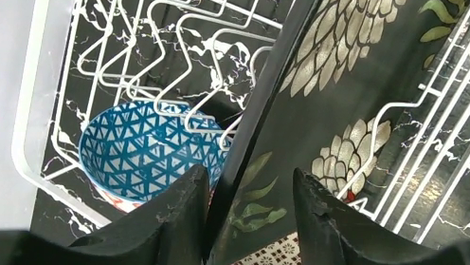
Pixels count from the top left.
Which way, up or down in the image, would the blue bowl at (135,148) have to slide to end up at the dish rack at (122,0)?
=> up
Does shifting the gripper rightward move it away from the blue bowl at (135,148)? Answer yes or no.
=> yes
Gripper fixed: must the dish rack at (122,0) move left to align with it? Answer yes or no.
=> no
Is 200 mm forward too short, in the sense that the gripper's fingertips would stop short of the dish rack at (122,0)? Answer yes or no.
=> yes
